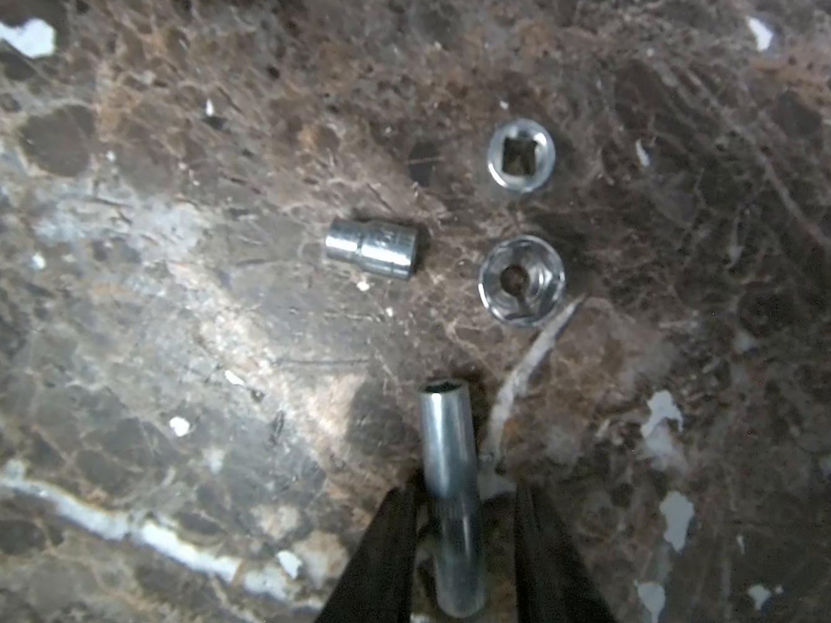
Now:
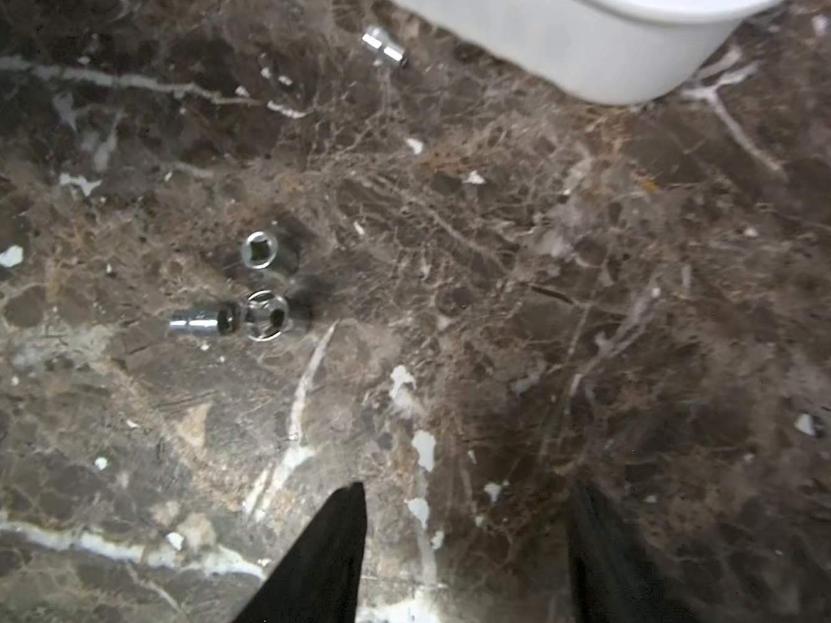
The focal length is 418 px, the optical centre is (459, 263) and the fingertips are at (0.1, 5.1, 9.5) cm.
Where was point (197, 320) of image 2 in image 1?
[377, 248]
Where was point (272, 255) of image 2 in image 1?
[538, 173]
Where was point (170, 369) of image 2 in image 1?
[303, 307]
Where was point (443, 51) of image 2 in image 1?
out of view
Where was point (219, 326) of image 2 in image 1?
[411, 268]
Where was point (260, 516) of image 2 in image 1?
[421, 557]
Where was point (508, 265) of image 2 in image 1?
out of view
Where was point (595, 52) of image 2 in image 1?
out of view
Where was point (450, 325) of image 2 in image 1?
[752, 349]
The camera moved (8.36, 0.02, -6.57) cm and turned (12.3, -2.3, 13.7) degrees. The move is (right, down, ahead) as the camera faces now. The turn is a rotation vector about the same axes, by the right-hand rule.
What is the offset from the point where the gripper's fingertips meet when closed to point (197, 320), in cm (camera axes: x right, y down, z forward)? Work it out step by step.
Same point in image 1: (377, 248)
Lens distortion: small
Corrected for the turn = (377, 248) rotated by (-12.3, 2.3, -13.7) degrees = (402, 356)
Parallax in x = 402 - 197 = 205 px
Pixels from centre = 402 - 459 = -57 px
Depth = (focal length · move right - pixels from centre · move ahead) / parallax = (418 · 8.36 - (-57) · (-6.57)) / 205 = (3494.48 - 374.49) / 205 = 3119.99 / 205 = 15.2 cm
Right of the camera ≈ -9.6 cm
Down from the camera ≈ 1.9 cm
From the fingertips = (right, down, depth) - fingertips = (-9.6, 1.9, 15.2) - (0.1, 5.1, 9.5) = (-9.7, -3.2, 5.7) cm
Between the fingers? no
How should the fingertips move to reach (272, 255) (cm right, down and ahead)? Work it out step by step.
Same point in image 1: (538, 173)
Lens distortion: small
Corrected for the turn = (538, 173) rotated by (-12.3, 2.3, -13.7) degrees = (540, 245)
Parallax in x = 540 - 272 = 268 px
Pixels from centre = 540 - 459 = 81 px
Depth = (focal length · move right - pixels from centre · move ahead) / parallax = (418 · 8.36 - 81 · (-6.57)) / 268 = (3494.48 - (-532.17)) / 268 = 4026.65 / 268 = 15.0 cm
Right of the camera = (x - centre x) · depth / focal length = (272 - 459) · 15.0 / 418 = -6.7 cm
Down from the camera = (y - centre y) · depth / focal length = (255 - 263) · 15.0 / 418 = -0.3 cm
From the fingertips = (right, down, depth) - fingertips = (-6.7, -0.3, 15.0) - (0.1, 5.1, 9.5) = (-6.8, -5.4, 5.5) cm
Between the fingers? no
